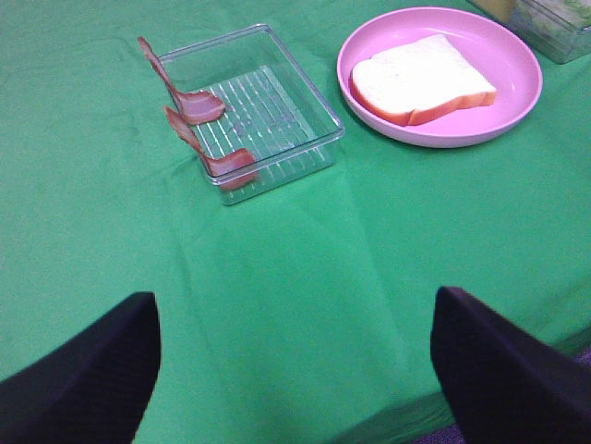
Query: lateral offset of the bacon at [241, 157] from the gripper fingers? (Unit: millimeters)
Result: Roughly 47 mm to the left for the bacon at [241, 157].
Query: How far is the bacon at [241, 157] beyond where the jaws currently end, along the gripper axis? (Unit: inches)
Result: 13.4 in along the approach axis.
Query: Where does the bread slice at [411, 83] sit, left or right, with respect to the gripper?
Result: Hmm, right.
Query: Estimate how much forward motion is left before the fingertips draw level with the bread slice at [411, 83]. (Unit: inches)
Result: 15.2 in more.
